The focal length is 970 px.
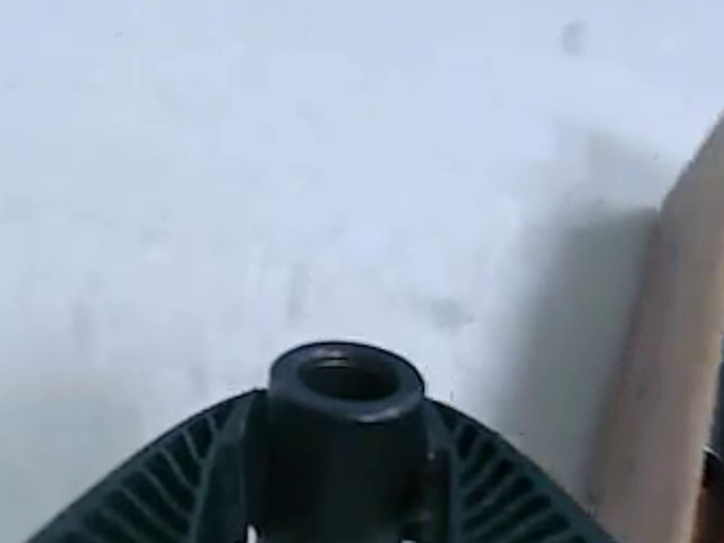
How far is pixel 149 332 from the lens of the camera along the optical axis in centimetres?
21.6

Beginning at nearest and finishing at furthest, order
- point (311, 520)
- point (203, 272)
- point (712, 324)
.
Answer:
1. point (311, 520)
2. point (712, 324)
3. point (203, 272)

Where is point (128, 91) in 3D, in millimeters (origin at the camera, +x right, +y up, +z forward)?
(-63, 48, 260)

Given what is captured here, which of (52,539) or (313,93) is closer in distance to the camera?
(52,539)

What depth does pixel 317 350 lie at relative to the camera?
133mm

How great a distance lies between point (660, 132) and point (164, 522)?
244mm

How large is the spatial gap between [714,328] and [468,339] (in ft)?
0.212

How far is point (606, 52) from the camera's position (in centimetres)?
32.5

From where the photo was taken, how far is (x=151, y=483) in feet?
0.359

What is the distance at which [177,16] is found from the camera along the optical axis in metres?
0.284

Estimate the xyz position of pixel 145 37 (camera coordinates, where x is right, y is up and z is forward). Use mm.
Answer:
(-61, 66, 275)

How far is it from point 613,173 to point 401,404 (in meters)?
0.188

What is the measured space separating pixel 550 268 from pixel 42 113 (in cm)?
13.8

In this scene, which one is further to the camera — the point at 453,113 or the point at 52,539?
the point at 453,113

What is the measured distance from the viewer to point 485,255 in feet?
0.839

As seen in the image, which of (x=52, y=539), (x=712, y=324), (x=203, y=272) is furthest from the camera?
(x=203, y=272)

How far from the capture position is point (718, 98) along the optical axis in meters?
0.325

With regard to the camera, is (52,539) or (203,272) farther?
(203,272)

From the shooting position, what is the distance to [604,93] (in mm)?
311

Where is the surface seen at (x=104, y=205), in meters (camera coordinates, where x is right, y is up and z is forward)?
(-0.062, 0.016, 0.235)

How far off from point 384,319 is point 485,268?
0.035 metres

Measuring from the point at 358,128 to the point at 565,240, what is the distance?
0.215ft

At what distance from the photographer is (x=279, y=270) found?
0.236 m
